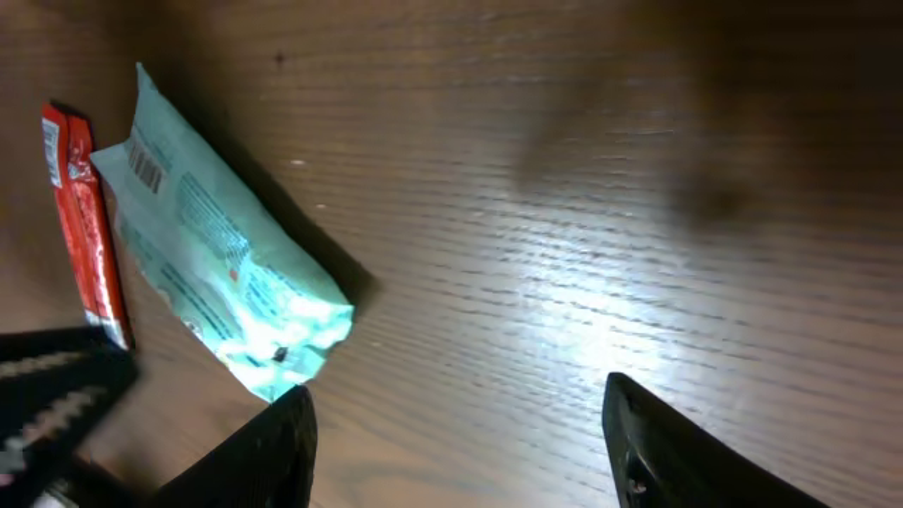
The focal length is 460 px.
Q: How far should the end effector advance along its axis to be level with the red bar in cm?
A: 15.6
Q: How far am I from the pouch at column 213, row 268, measured at the fingertips in cm?
A: 12.8
Q: Give the lateral move that would center the gripper on the red bar. [cm] Positive means right.
A: -19.8
